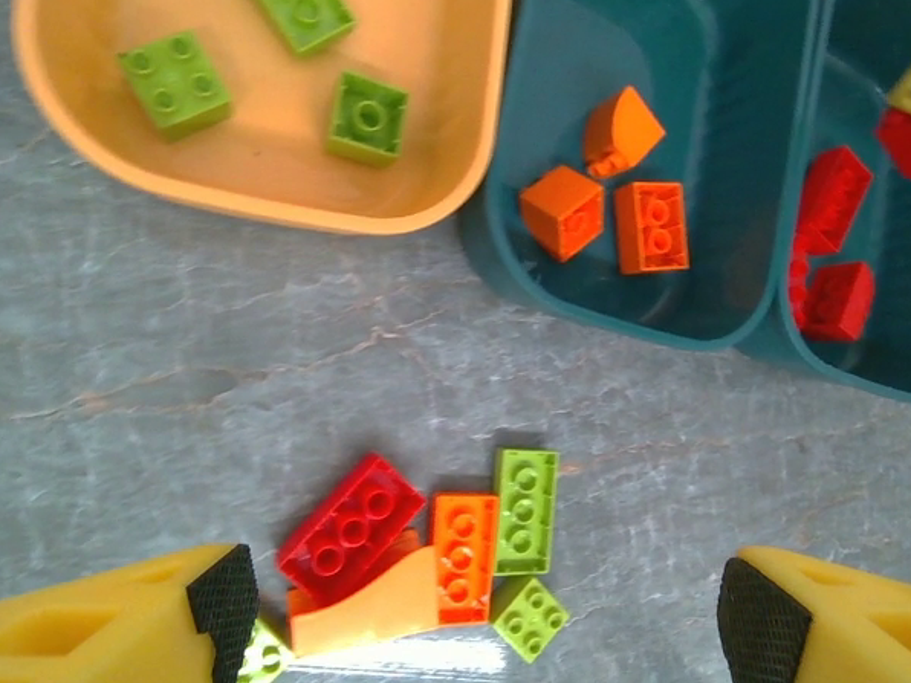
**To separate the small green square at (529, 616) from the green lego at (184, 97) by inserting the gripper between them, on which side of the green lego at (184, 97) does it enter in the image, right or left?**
right

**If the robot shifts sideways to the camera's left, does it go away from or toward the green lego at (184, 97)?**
toward

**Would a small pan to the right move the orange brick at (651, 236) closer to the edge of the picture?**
no

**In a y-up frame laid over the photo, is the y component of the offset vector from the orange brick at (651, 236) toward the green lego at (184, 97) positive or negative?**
positive

